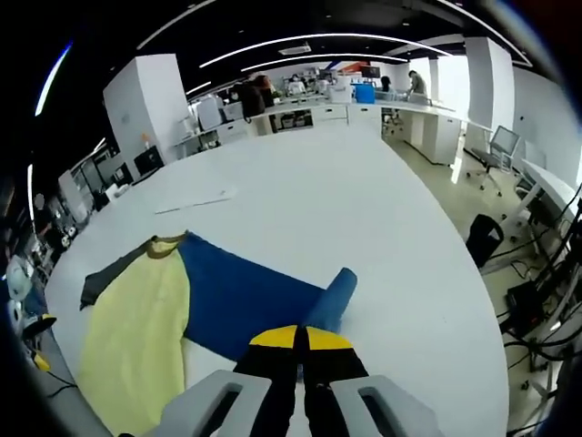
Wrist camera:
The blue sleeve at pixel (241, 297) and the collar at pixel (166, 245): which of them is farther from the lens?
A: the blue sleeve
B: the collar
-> B
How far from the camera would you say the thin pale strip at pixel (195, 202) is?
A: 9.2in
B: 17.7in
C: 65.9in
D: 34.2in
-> B
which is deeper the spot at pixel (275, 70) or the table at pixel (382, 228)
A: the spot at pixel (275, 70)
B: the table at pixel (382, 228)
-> A
